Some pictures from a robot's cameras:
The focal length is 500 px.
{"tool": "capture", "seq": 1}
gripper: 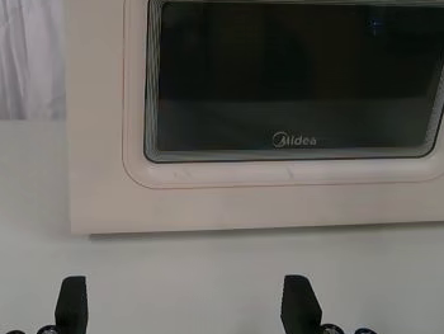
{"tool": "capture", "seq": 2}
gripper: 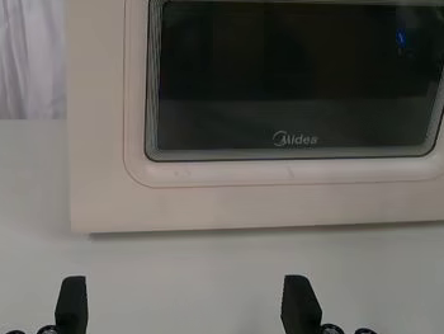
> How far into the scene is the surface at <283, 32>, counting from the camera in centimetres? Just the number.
34.3
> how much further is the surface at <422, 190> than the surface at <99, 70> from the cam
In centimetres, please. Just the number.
11.0
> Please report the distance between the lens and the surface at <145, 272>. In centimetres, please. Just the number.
37.5
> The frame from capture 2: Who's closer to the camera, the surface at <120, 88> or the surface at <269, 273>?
surface at <120, 88>
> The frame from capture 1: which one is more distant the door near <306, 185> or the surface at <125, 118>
door near <306, 185>
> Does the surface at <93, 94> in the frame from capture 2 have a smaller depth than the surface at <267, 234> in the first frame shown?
yes
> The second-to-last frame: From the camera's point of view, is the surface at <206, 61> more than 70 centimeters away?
no
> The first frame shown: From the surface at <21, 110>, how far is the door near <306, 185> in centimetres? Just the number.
44.2
